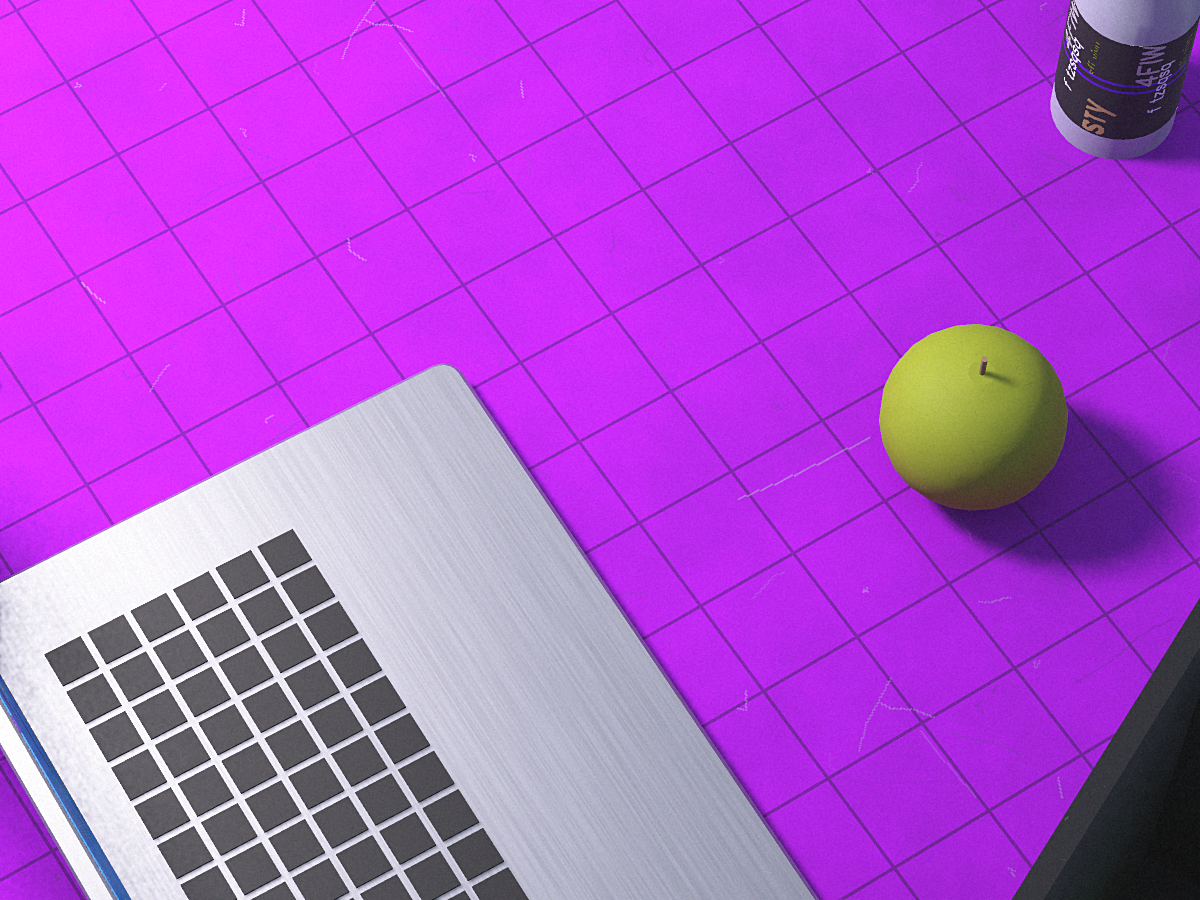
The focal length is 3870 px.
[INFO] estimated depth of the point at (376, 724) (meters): 1.51
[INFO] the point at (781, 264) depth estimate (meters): 1.63
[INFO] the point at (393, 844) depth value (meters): 1.48
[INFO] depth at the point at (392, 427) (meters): 1.57
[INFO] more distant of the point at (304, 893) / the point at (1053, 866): point at (304, 893)
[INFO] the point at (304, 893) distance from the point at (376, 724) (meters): 0.08
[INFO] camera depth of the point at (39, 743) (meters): 1.47
